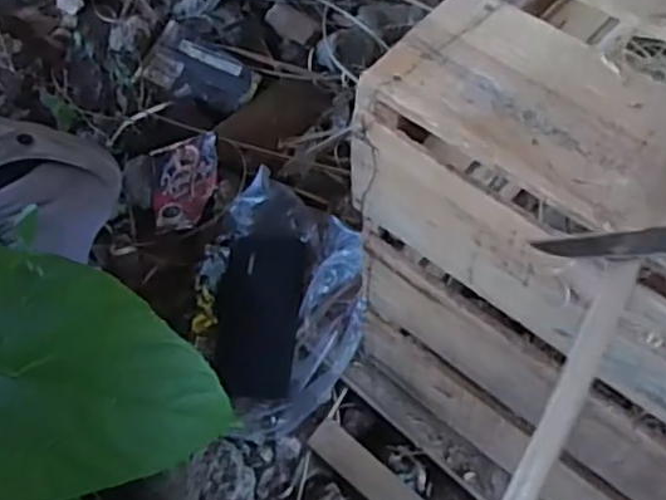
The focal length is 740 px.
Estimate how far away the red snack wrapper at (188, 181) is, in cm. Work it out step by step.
Endpoints: (184, 140), (184, 230)
Actual span ≈ 9.8 cm
Span in pixels = 230 − 140 = 90 px
Depth = focal length × actual span ÷ span in pixels = 740 × 9.8 ÷ 90 = 80.6 cm
